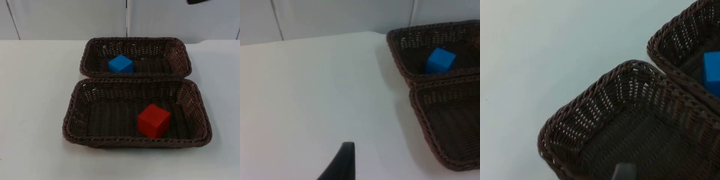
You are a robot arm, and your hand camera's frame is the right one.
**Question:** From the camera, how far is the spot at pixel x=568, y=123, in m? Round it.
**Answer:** 0.46 metres or so.

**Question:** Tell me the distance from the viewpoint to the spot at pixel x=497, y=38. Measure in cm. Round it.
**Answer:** 62 centimetres or so.

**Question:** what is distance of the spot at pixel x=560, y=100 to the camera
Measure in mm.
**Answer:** Its depth is about 540 millimetres.

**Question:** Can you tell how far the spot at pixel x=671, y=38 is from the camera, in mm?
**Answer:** 518 millimetres.

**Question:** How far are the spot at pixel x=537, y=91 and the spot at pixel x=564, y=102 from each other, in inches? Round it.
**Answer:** My estimate is 2 inches.

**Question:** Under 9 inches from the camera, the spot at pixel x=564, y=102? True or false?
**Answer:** False.

